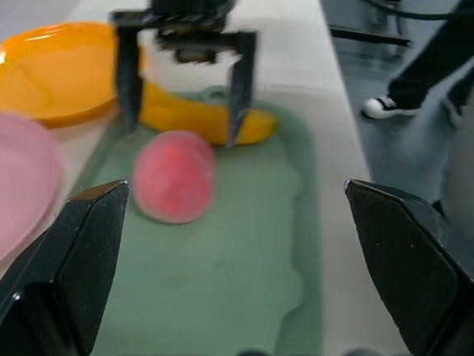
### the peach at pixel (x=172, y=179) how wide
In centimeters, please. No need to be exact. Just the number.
6

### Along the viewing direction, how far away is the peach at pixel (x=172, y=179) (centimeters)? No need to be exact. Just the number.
23

